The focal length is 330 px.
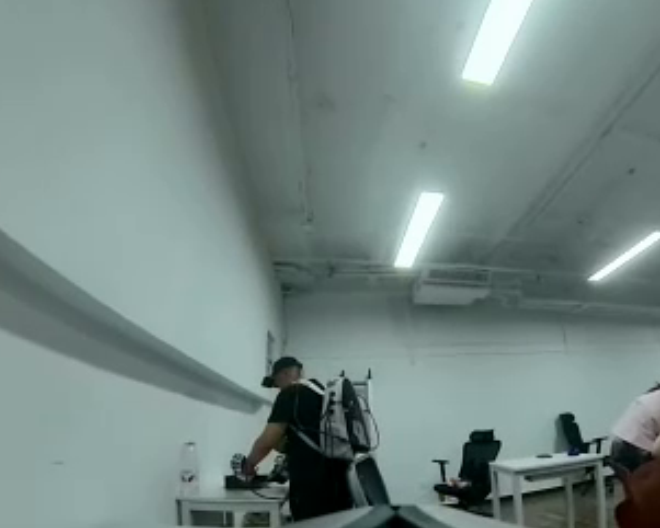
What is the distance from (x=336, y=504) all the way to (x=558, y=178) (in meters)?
3.153

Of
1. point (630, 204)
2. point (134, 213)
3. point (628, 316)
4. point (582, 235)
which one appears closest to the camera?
point (134, 213)

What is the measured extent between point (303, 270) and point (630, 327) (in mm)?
5153

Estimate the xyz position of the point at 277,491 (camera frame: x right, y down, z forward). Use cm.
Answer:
(-33.5, 123.2, 155.6)

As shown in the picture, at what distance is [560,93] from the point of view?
194.3 cm

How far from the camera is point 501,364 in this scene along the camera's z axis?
12.197 ft

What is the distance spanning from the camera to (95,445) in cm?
92.5

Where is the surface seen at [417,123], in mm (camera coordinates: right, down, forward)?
(613, -1057, 2381)

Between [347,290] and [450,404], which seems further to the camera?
[347,290]

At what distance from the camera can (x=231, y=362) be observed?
2.080 metres

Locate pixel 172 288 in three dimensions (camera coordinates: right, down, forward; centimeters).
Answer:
(-68.7, 8.6, 141.6)

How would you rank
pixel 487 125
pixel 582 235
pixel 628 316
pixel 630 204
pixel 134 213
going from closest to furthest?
1. pixel 134 213
2. pixel 487 125
3. pixel 630 204
4. pixel 582 235
5. pixel 628 316

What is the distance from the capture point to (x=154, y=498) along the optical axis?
1163 millimetres

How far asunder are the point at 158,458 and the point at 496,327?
13.226 ft

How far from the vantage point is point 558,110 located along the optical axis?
2067 millimetres

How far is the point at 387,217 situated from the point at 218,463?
2.632 m

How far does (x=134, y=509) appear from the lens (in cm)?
101.1

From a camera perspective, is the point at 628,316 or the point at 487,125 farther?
the point at 628,316

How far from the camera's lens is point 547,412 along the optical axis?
11.138 ft

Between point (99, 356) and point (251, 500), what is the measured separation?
39.04 inches

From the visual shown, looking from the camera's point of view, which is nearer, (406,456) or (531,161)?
(531,161)

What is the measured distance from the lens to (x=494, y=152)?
99.21 inches

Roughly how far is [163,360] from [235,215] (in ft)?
3.987
